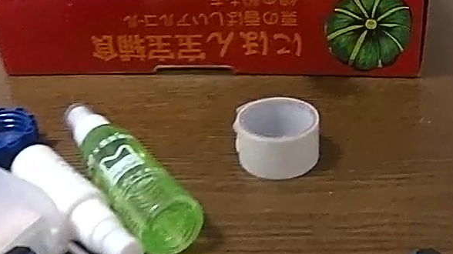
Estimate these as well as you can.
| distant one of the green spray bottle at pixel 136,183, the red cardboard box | The red cardboard box. |
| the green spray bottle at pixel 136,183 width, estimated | 1.2 inches. |
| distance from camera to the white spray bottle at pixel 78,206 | 10.2 inches. |
